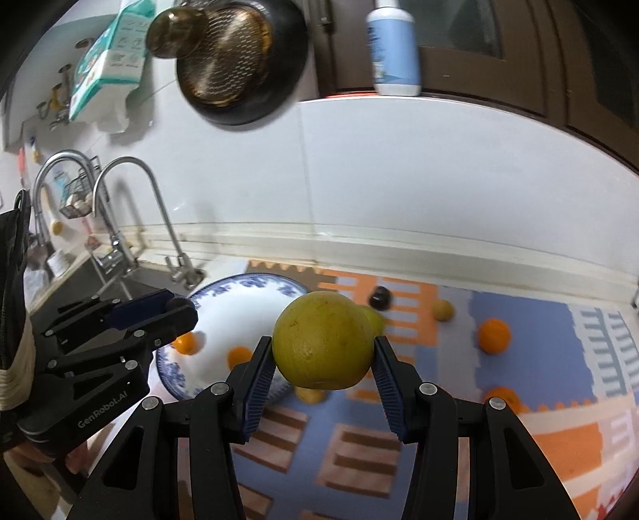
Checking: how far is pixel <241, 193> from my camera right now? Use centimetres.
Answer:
37.5 cm
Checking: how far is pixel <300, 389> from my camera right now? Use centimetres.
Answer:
20.1 cm
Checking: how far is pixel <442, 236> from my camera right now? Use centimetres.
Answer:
31.4 cm
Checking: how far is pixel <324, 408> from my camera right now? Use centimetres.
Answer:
20.3 cm
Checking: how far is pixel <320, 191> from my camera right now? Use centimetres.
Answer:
33.4 cm
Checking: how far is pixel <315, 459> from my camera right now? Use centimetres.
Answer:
16.4 cm
